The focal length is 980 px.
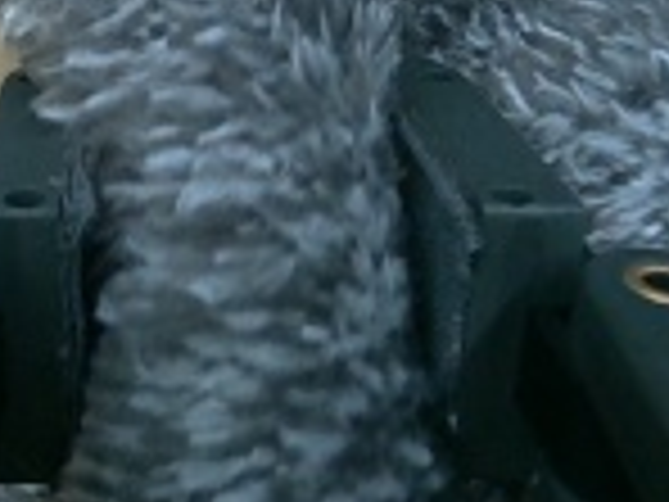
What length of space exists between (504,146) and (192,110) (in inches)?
1.12

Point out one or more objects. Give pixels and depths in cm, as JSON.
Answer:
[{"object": "grey fluffy cloth", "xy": [336, 2], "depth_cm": 9.5}]

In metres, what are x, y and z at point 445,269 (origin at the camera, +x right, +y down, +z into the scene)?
(0.009, 0.001, 0.088)

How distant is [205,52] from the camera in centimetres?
8.7

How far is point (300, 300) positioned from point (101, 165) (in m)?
0.021

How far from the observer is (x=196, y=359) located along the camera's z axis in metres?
0.084

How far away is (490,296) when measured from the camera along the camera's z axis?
8.5 centimetres

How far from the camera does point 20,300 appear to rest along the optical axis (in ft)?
0.257

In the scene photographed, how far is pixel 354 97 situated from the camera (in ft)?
0.306

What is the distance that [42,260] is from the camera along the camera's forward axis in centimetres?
7.8

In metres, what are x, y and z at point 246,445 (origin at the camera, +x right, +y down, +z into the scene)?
(-0.008, 0.016, 0.083)

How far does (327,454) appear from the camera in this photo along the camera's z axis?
0.279ft

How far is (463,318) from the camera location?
8.6cm
